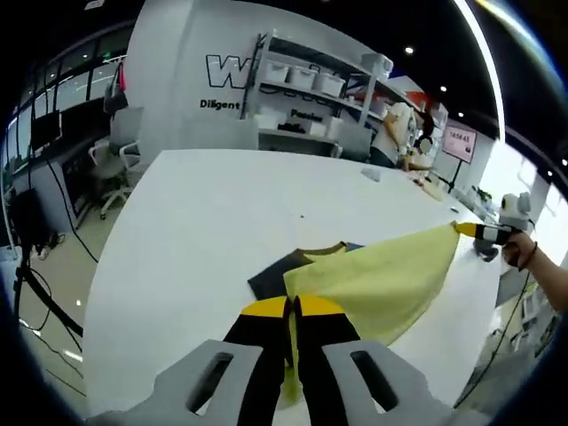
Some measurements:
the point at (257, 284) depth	28.8 cm
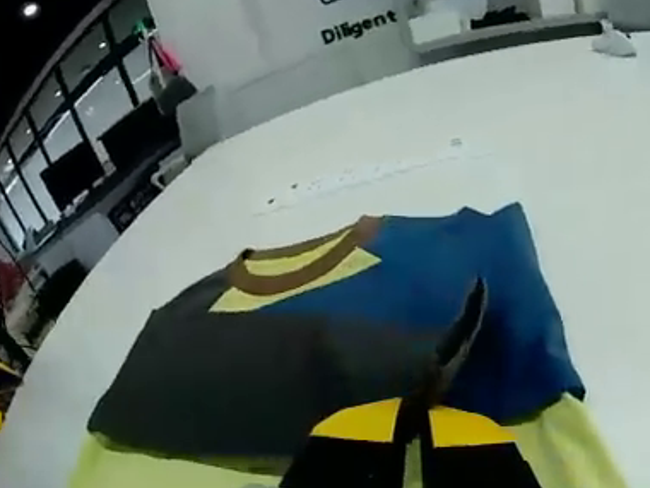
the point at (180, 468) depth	17.7 cm
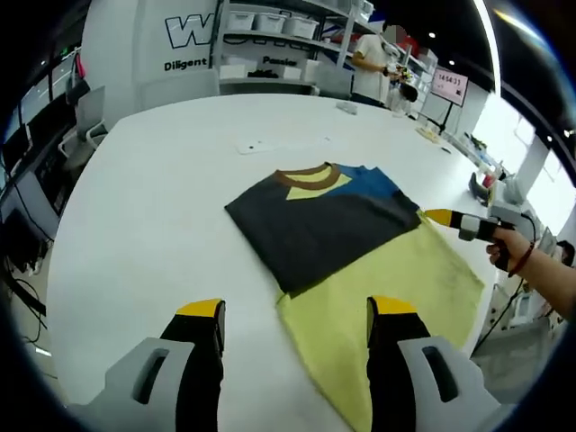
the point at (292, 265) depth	21.6 cm
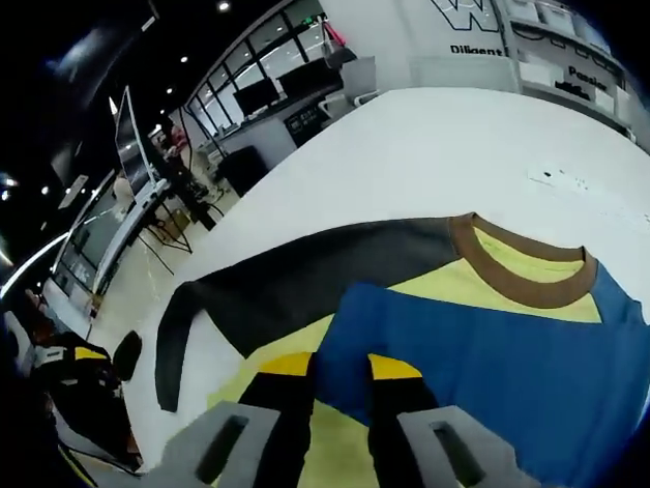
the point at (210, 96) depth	403.7 cm
